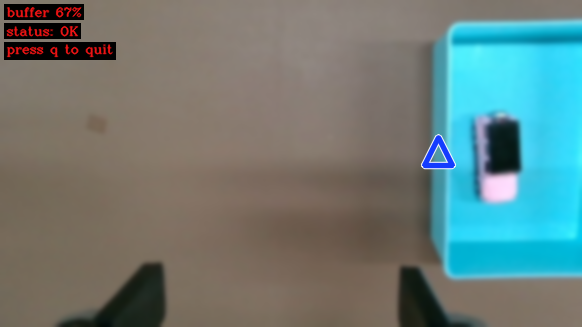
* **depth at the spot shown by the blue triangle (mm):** 538
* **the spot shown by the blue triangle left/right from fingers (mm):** 186 to the right
